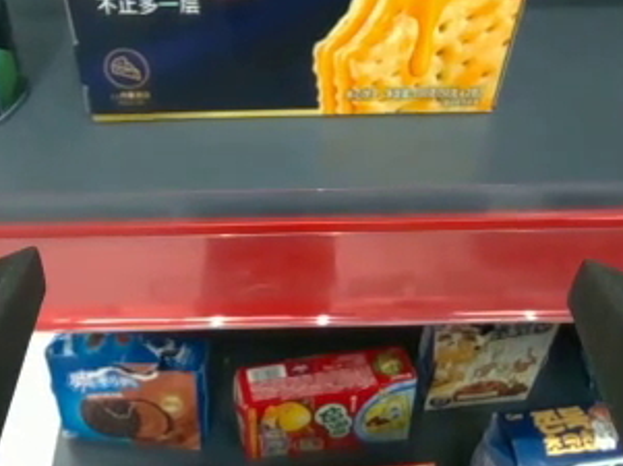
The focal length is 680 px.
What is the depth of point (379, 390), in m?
0.593
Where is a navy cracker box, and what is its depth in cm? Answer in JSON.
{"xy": [255, 25], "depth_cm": 25.8}
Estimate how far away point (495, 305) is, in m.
0.261
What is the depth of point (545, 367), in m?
0.678
